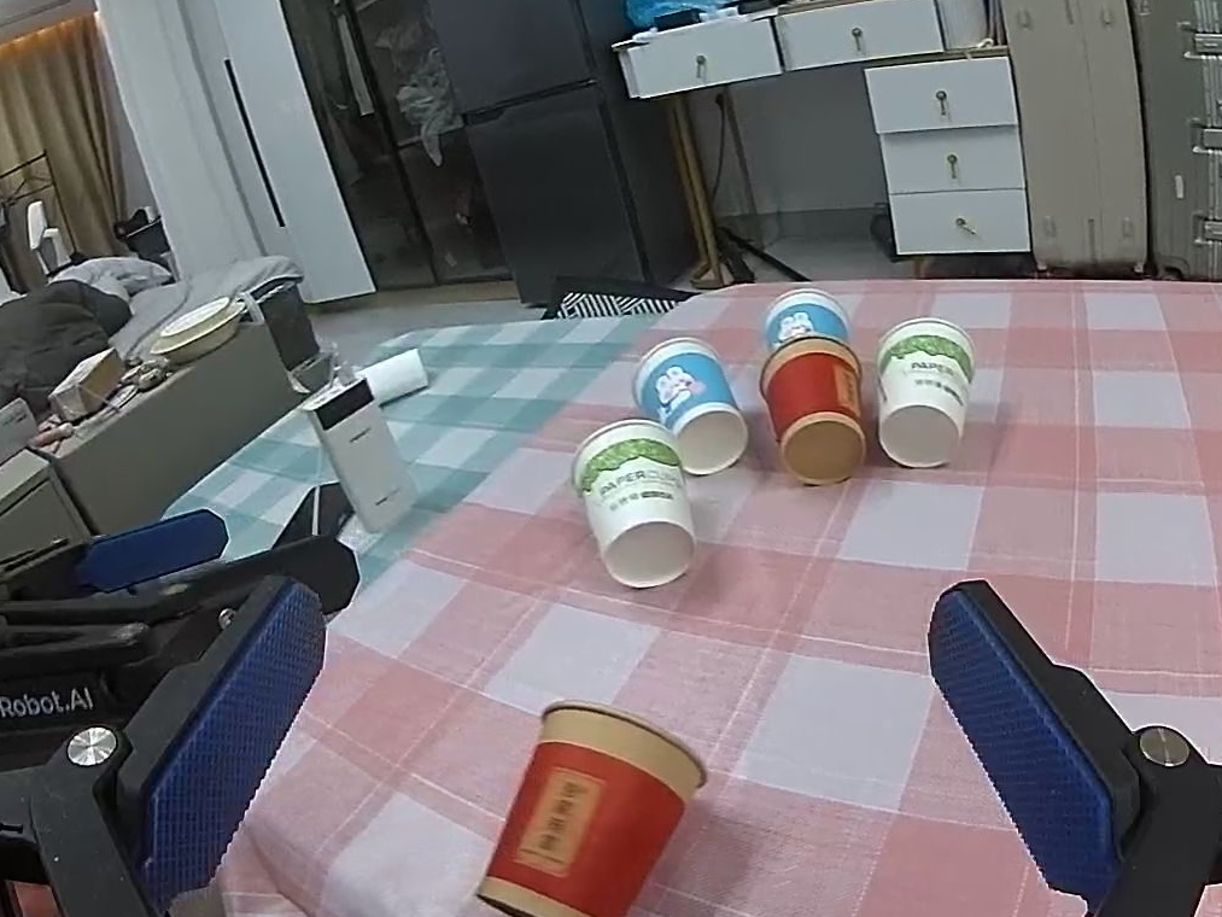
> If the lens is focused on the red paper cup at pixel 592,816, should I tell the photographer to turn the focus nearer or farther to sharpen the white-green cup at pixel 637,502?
farther
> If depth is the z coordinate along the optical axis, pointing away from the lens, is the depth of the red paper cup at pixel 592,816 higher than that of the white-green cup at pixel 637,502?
no
